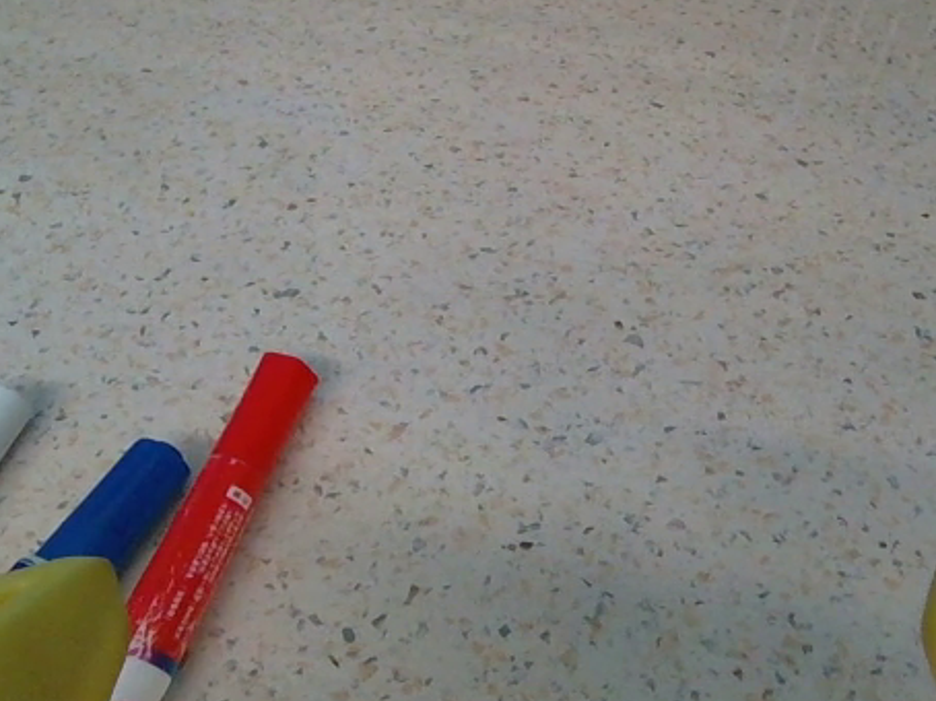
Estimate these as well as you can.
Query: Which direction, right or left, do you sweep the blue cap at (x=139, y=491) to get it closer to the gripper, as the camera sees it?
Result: right
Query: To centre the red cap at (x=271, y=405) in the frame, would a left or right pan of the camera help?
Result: left
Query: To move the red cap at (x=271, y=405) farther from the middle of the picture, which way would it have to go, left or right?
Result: left
